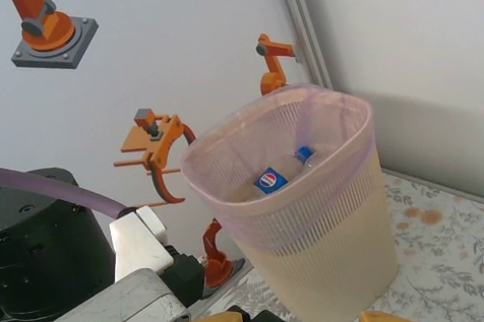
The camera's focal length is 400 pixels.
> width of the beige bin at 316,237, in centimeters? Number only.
22.9
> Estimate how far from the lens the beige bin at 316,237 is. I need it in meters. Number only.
0.514
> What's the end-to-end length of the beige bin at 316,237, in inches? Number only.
14.6
